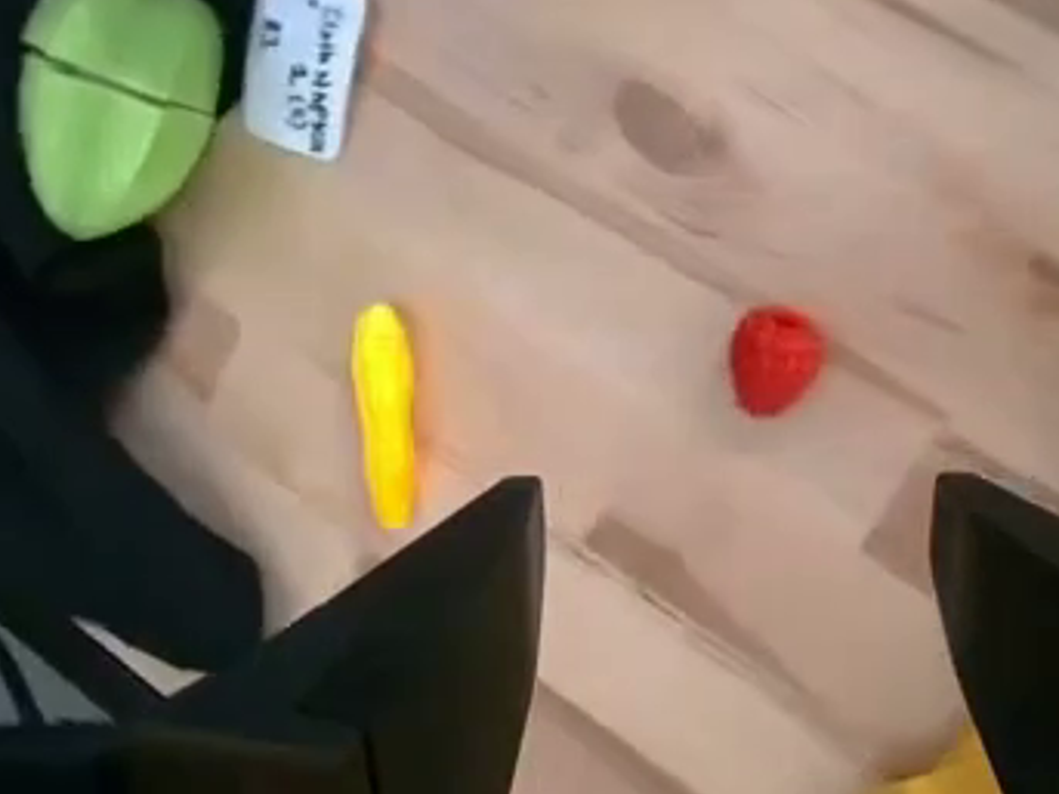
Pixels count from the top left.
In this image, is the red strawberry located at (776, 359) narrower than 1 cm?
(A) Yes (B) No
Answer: (B) No
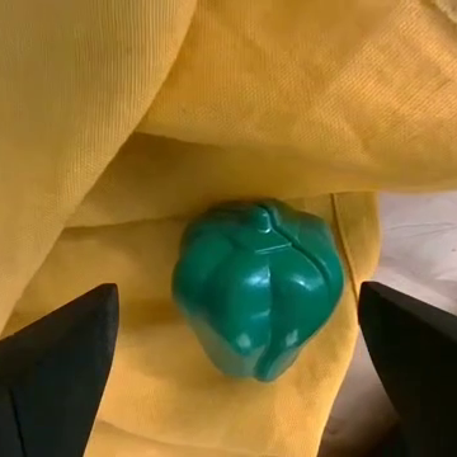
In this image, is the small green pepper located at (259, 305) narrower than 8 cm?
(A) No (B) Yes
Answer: (B) Yes
